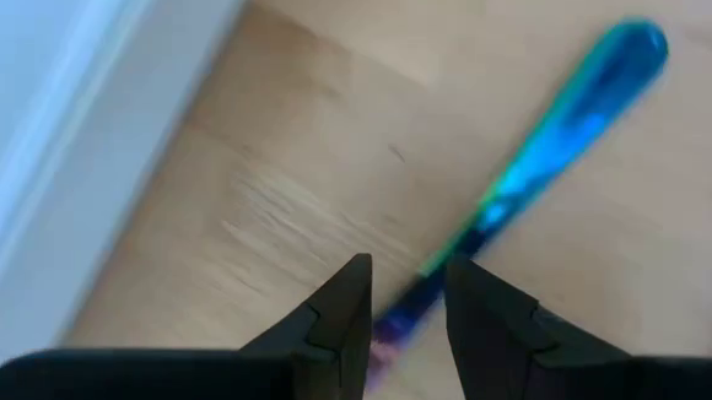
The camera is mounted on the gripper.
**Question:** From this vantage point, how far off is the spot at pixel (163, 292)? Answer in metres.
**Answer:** 0.139 meters

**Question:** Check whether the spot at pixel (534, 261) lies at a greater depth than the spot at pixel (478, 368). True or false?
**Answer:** true

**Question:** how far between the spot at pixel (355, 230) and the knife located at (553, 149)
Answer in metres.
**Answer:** 0.066 meters

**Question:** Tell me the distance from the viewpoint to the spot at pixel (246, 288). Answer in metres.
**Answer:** 0.135 meters

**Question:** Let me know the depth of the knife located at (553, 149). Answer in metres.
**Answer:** 0.119 meters

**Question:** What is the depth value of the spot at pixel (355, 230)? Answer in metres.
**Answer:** 0.129 meters

